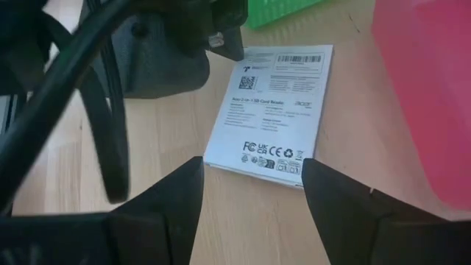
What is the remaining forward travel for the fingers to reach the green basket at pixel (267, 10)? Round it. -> 15 cm.
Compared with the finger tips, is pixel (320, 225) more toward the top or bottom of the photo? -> Pixel (320, 225) is nearer the bottom of the photo than the finger tips.
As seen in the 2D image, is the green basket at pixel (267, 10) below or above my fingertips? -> The green basket at pixel (267, 10) appears above the fingertips in the 2D image.
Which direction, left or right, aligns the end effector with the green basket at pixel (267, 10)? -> Easy: right.
